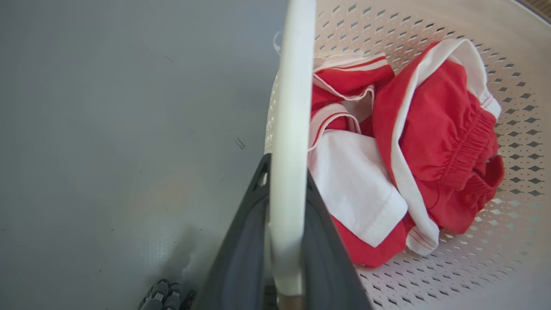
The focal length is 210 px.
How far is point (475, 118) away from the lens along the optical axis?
16.0 cm

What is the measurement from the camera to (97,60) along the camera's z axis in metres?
0.342

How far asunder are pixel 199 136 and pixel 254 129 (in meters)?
0.100

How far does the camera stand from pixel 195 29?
0.381 metres

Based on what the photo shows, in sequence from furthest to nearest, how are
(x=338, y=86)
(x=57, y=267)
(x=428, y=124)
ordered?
(x=57, y=267)
(x=338, y=86)
(x=428, y=124)

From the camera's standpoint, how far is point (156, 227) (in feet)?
1.154

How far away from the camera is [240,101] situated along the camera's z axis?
0.396 metres

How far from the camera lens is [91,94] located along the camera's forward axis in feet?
1.107

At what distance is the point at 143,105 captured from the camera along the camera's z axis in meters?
0.357

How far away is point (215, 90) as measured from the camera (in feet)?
1.267

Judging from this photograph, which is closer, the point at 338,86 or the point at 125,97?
the point at 338,86

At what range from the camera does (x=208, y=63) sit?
1.262ft

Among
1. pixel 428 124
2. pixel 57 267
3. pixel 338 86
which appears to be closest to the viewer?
pixel 428 124

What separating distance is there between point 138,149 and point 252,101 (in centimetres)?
21.4

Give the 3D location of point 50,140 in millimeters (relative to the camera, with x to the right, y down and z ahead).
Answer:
(-362, -11, 319)

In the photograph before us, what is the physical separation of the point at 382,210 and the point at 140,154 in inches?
14.48

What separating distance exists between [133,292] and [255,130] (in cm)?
34.7

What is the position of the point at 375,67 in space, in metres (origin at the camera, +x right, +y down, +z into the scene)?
(0.097, -0.077, 0.201)

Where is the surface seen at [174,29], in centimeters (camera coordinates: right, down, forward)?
(-18.2, -21.3, 37.3)

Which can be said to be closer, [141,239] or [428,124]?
[428,124]

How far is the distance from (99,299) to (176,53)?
440mm

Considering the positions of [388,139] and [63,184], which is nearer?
[388,139]

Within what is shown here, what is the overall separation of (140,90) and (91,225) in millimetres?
238
